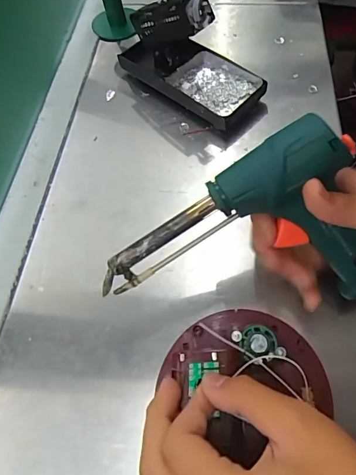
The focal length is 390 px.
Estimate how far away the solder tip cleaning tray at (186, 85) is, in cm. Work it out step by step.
Endpoints: (136, 43), (249, 114)
True span ≈ 15.3 cm
Apparent span = sqrt((249 - 136)^2 + (114 - 43)^2) = 133 px
Depth = focal length * true span / apparent span = 390 * 15.3 / 133 = 44.9 cm
